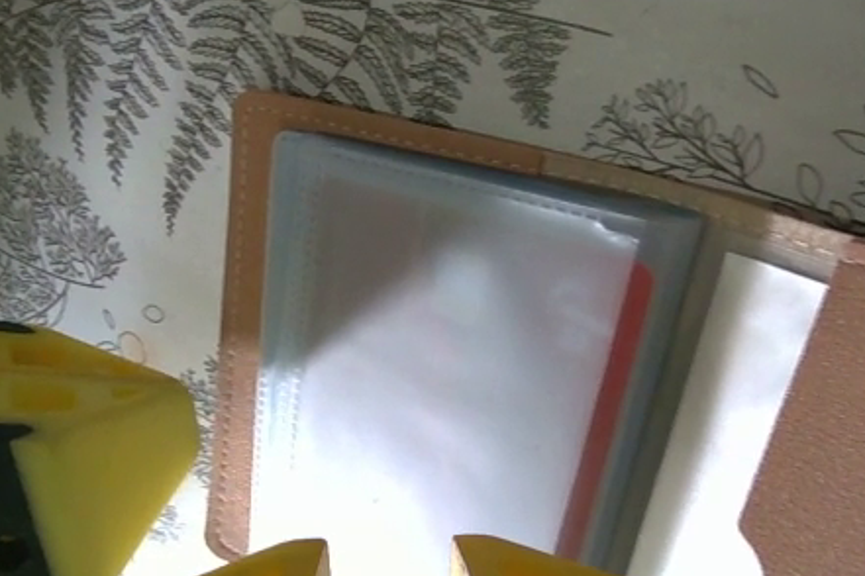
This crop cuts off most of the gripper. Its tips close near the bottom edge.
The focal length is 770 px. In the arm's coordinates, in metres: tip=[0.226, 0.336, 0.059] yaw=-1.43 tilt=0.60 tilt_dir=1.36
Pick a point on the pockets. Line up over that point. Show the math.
Pockets: pixel (436, 363)
Spot straight below the gripper: (498, 471)
Offset right in the image ≈ -0.011 m
Offset up in the image ≈ 0.017 m
Image right, in the arm's axes = (cos(yaw), sin(yaw)) = (cos(-1.43), sin(-1.43)) = (0.140, -0.990)
Image up, in the arm's axes = (-sin(yaw), cos(yaw)) = (0.990, 0.140)
Move = offset right · image right + offset up · image up = -0.011 · (0.140, -0.990) + 0.017 · (0.990, 0.140) = (0.015, 0.013) m
Goal = tip + move = (0.226, 0.336) + (0.015, 0.013) = (0.241, 0.349) m
Distance to move = √(0.015² + 0.013²) = 0.01985 m
Lined up already (within 0.02 m)? 0.01985 < 0.02, so yes
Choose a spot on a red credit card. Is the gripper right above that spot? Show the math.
Red credit card: pixel (612, 379)
Spot straight below the gripper: (498, 471)
Offset right in the image ≈ 0.017 m
Offset up in the image ≈ 0.019 m
Image right, in the arm's axes = (cos(yaw), sin(yaw)) = (cos(-1.43), sin(-1.43)) = (0.140, -0.990)
Image up, in the arm's axes = (-sin(yaw), cos(yaw)) = (0.990, 0.140)
Move = offset right · image right + offset up · image up = 0.017 · (0.140, -0.990) + 0.019 · (0.990, 0.140) = (0.021, -0.014) m
Goal = tip + move = (0.226, 0.336) + (0.021, -0.014) = (0.247, 0.322) m
Distance to move = √(0.021² + (-0.014)²) = 0.025 m
Lined up (within 0.02 m)? 0.025 ≥ 0.02, so no
